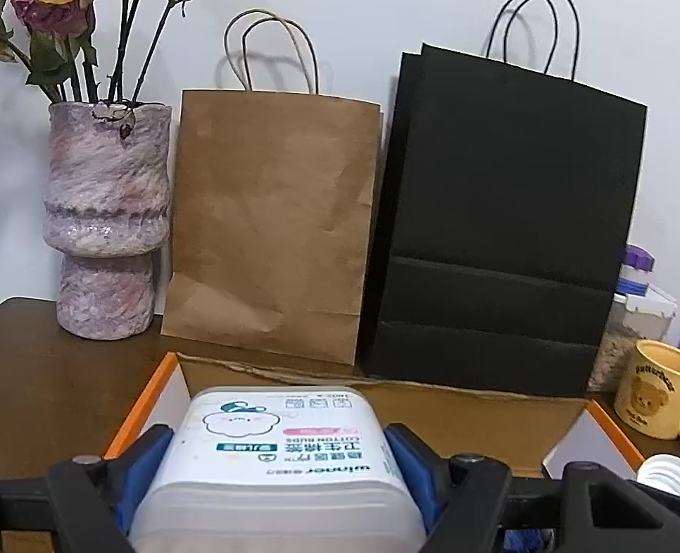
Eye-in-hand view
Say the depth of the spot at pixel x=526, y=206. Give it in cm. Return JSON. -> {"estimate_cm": 48.4}
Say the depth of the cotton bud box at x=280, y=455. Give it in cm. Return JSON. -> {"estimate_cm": 10.8}
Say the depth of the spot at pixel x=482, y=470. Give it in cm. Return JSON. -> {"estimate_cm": 9.8}
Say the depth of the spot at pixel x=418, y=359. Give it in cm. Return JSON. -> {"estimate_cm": 51.7}
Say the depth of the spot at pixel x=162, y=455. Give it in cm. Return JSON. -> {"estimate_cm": 11.3}
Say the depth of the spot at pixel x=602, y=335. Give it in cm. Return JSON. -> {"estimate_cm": 52.2}
